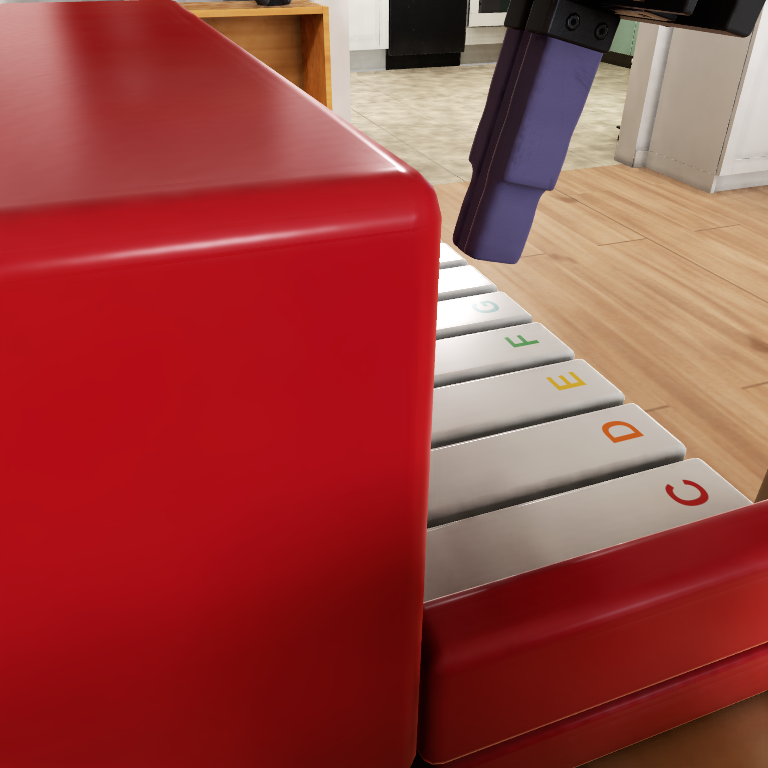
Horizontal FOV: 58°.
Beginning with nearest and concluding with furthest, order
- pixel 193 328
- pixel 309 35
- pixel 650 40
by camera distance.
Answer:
pixel 193 328 < pixel 309 35 < pixel 650 40

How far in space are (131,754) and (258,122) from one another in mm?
104

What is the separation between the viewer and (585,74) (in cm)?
21.8

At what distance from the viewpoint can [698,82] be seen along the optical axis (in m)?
2.602

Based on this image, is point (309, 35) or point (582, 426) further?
point (309, 35)

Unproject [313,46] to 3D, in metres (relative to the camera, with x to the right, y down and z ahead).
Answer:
(-0.215, -1.032, 2.109)

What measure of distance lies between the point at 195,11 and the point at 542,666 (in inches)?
81.74

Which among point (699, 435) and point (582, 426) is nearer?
point (582, 426)

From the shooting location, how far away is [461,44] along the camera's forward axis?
5126 millimetres

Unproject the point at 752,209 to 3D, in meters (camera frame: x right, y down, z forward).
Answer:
(1.332, -0.631, 2.495)

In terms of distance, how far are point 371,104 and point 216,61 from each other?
4207 millimetres

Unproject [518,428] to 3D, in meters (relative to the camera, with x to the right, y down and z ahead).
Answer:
(0.046, 0.015, 0.234)

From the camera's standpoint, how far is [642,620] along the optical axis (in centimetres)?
15.2

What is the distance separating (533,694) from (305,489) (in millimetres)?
87

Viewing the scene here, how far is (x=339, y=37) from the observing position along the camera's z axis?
2.281 meters

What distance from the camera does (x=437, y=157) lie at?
3080 mm

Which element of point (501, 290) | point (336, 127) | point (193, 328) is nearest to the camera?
point (193, 328)

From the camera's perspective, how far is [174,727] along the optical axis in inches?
4.54

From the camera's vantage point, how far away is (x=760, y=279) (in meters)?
1.984

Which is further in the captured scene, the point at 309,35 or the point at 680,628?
the point at 309,35

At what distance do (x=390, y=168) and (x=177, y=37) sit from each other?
0.467 ft

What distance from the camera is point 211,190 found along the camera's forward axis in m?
0.077

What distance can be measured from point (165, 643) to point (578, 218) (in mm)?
2494
